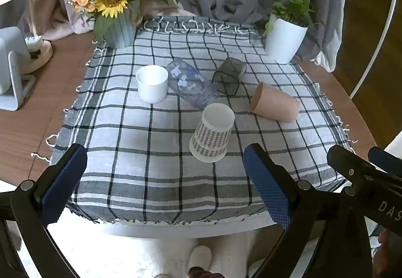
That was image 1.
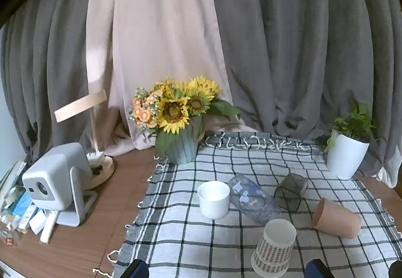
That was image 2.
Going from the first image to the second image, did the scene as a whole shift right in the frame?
yes
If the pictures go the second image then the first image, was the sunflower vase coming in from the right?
yes
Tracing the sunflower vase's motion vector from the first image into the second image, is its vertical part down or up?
down
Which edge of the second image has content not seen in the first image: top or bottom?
top
